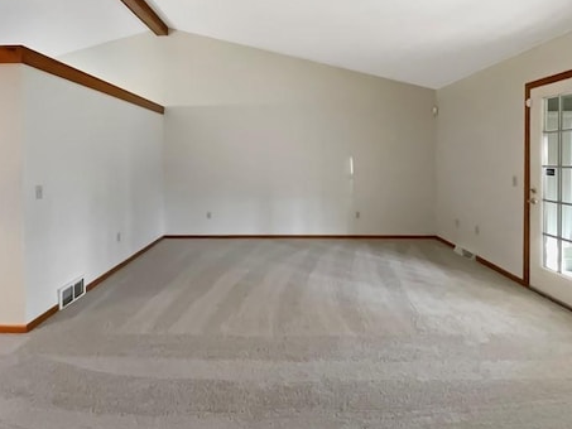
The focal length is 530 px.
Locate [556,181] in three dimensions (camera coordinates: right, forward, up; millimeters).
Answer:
(2373, 4767, 290)

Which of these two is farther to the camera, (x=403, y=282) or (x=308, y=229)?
(x=308, y=229)

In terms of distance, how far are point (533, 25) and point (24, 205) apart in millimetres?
4333

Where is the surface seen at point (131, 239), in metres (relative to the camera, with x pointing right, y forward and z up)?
(-2.02, 6.90, -0.33)

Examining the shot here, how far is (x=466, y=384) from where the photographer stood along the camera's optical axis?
300 cm

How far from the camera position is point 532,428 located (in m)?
2.50

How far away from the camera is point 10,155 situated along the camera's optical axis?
385 centimetres

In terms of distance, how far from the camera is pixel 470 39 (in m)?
5.42

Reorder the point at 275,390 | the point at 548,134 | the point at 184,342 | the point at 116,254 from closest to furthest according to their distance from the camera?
the point at 275,390 < the point at 184,342 < the point at 548,134 < the point at 116,254

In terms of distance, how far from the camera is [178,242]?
842cm

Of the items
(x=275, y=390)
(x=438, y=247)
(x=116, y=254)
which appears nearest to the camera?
(x=275, y=390)

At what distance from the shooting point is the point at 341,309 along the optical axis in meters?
4.53

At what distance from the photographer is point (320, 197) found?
351 inches

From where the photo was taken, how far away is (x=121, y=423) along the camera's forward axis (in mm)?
2521

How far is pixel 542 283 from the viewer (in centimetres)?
495

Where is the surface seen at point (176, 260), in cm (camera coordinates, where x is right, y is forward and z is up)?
(-143, 687, -60)

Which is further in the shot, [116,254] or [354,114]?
[354,114]

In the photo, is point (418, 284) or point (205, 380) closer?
point (205, 380)

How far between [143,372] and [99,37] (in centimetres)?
669

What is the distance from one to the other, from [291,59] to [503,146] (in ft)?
13.3

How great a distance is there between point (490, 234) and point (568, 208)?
1781 millimetres

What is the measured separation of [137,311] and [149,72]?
5.44 metres

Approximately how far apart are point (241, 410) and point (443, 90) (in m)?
6.72
